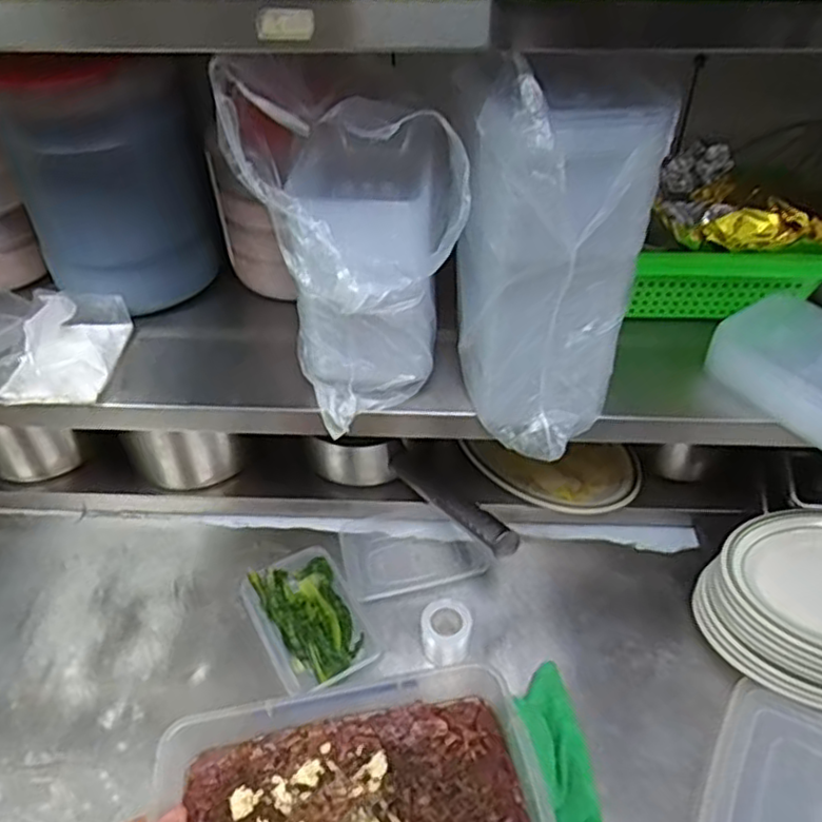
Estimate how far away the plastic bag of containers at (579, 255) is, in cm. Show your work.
Edges: (556, 57), (556, 461)
True size ≈ 30.0 cm
Size in pixels = 461 − 57 = 404 px
Focal length ≈ 730 px
Distance from the camera = focal length × true size / size in pixels = 730 × 30.0 / 404 = 54.2 cm
